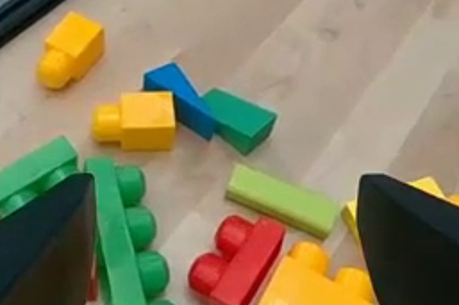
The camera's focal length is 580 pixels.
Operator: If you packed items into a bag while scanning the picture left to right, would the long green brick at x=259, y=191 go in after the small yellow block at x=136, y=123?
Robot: Yes.
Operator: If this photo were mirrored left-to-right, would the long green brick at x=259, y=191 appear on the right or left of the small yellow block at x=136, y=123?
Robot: Left.
